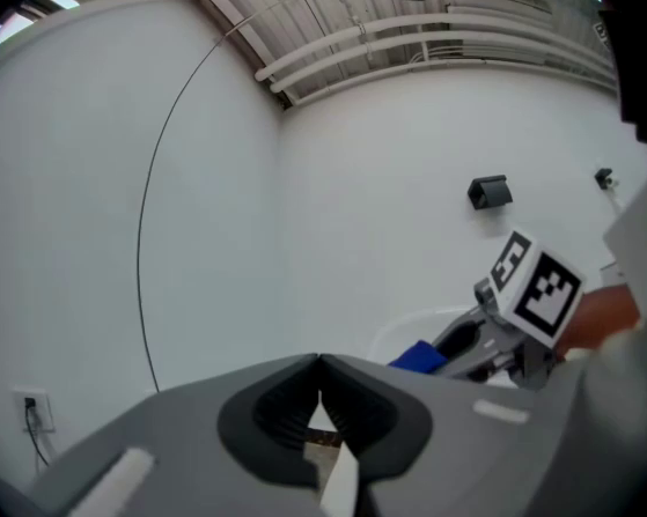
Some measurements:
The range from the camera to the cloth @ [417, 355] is 17.2 centimetres.
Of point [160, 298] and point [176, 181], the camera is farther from point [176, 181].
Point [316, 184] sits 110.5 centimetres from the camera.
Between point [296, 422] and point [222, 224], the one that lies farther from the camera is point [222, 224].
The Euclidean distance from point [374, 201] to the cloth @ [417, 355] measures 90.1 centimetres.
